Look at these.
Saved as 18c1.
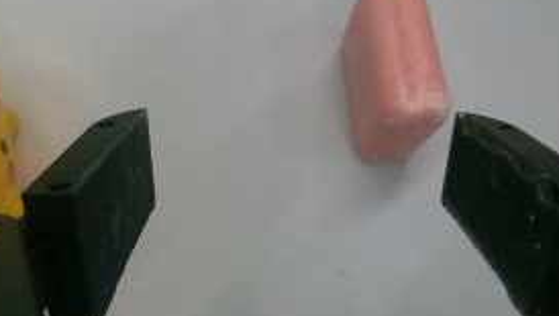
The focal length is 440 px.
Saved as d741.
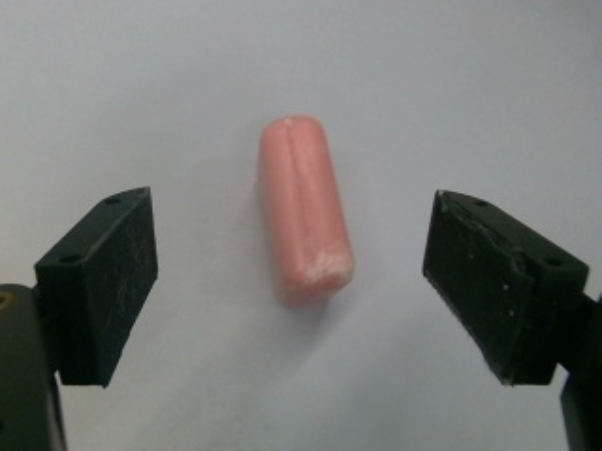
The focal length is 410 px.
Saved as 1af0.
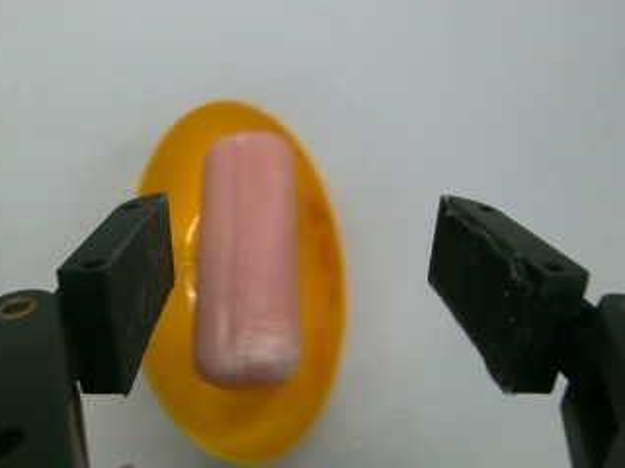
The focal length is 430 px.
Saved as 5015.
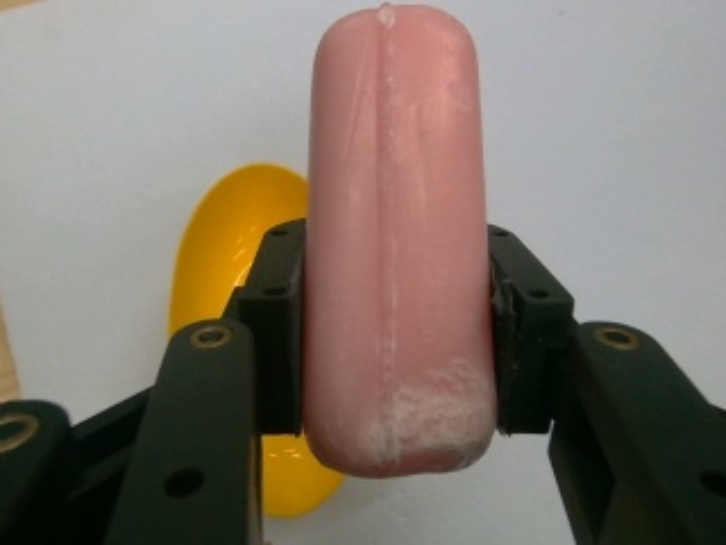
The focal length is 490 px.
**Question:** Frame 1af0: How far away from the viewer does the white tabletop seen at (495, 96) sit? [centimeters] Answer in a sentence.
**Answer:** It's about 26.1 centimeters away.

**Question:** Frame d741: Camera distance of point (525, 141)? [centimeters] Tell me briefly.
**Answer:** Estimated at 25.1 centimeters.

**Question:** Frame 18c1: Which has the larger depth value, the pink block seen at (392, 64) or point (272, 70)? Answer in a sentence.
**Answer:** Point (272, 70) is further away.

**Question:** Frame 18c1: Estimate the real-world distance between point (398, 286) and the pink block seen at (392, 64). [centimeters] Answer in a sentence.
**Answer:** My estimate is 9.9 centimeters.

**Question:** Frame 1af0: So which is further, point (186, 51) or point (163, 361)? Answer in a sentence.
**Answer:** Point (186, 51) is further away.

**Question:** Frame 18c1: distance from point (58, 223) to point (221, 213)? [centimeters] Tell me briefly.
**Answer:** Around 13.6 centimeters, point to point.

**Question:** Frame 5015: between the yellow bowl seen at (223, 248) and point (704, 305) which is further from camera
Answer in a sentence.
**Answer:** I think point (704, 305).

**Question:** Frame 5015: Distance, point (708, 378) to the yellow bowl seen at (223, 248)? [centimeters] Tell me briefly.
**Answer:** approx 23.4 centimeters

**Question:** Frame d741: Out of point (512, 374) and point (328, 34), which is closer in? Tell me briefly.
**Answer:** Closer: point (512, 374)

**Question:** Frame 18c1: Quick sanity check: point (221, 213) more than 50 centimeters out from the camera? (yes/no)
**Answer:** no

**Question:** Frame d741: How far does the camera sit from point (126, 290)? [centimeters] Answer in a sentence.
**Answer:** That's 8.7 centimeters.

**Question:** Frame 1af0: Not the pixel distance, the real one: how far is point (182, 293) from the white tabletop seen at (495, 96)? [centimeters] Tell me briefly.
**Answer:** About 21.4 centimeters.

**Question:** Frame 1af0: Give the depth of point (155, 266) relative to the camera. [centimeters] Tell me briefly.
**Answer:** 9.3 centimeters.

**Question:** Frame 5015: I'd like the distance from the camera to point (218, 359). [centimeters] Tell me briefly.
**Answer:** Maybe 7.0 centimeters.

